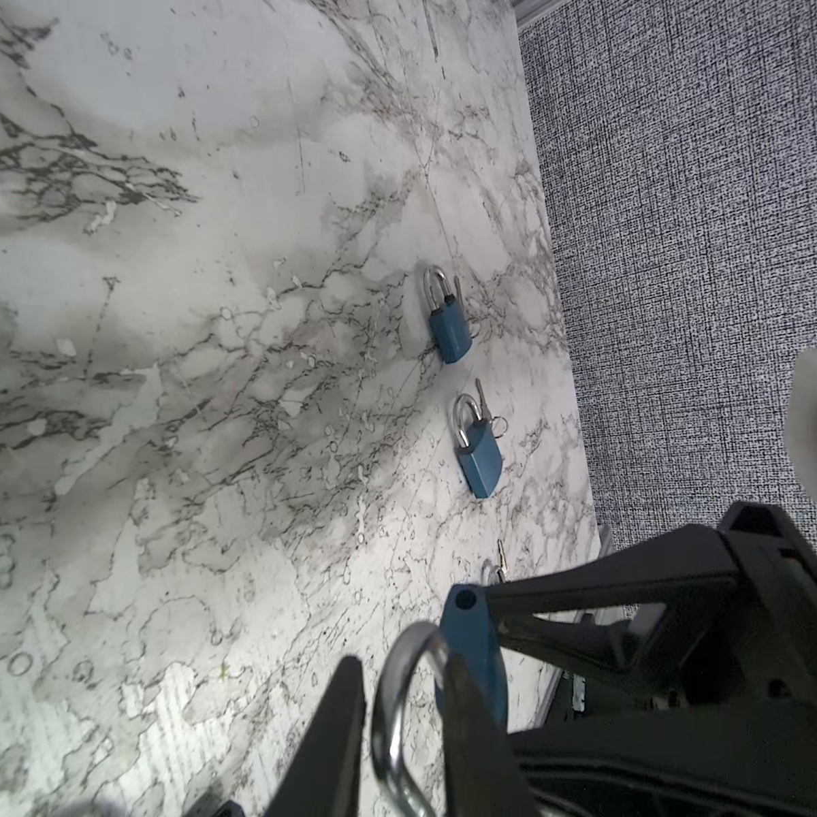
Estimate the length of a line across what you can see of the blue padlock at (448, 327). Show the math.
Real span ≈ 6.5 cm
Edge pixels: (436, 267), (456, 360)
Apparent span = √((456 - 436)² + (360 - 267)²) = 95 px
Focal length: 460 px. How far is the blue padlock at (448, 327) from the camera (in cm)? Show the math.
Depth = focal length × real span / apparent span = 460 × 6.5 / 95 = 31.5 cm
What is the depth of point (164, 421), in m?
0.158
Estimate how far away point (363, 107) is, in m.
0.283
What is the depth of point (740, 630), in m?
0.128
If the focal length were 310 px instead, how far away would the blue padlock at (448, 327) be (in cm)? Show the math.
Depth = focal length × real span / apparent span = 310 × 6.5 / 95 = 21.2 cm
